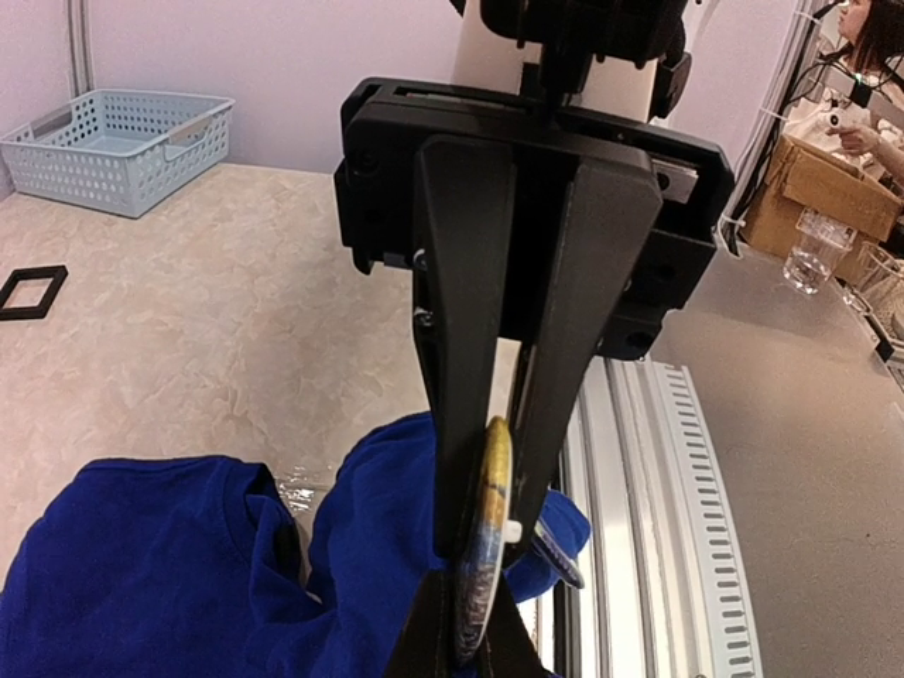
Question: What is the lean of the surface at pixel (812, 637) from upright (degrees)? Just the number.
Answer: 90

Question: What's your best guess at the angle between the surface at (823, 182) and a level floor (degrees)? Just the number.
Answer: 83

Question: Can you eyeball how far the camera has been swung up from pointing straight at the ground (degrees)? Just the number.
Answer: 48

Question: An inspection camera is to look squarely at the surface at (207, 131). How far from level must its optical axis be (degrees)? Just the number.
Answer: 11

